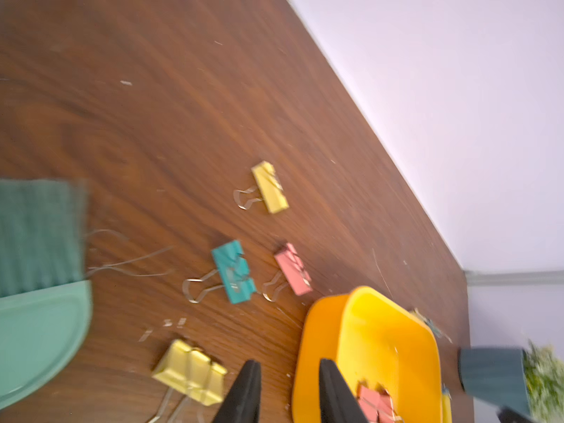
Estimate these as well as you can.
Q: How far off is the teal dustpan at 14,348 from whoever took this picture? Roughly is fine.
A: 13 cm
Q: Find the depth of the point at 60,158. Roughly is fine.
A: 17 cm
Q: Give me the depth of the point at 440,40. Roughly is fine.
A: 38 cm
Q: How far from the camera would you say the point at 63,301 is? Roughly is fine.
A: 15 cm
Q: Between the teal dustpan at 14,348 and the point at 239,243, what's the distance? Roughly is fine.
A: 16 cm
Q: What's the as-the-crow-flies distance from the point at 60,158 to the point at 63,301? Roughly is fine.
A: 9 cm
